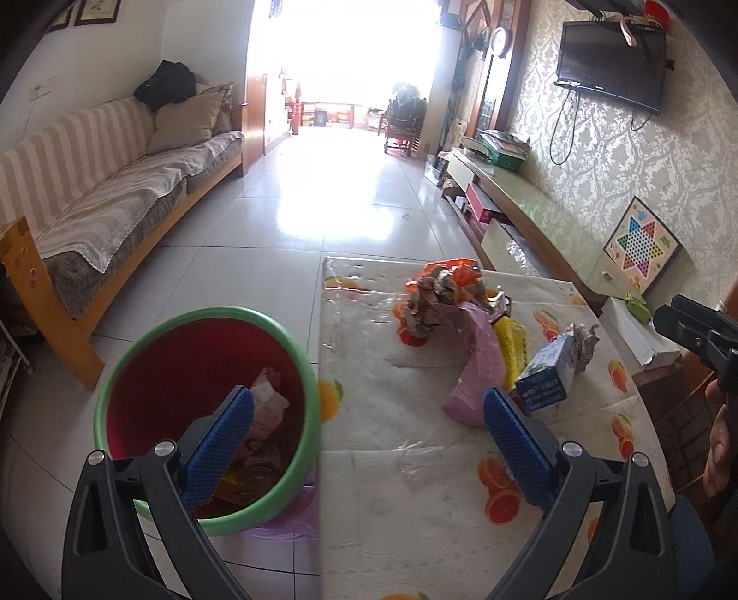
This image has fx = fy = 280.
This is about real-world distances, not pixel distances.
Q: What's the length of the vector from the spot at [262, 408] to the spot at [352, 130]?
A: About 450.1 centimetres
Q: What's the length of the vector from the spot at [264, 352] to the spot at [212, 224]?
A: About 133.8 centimetres
Q: What's the length of the vector from the spot at [582, 180] to the spot at [422, 217]?
A: About 98.2 centimetres
Q: Of the spot at [355, 287] and the spot at [264, 352], which lies nearer to the camera?
A: The spot at [264, 352]
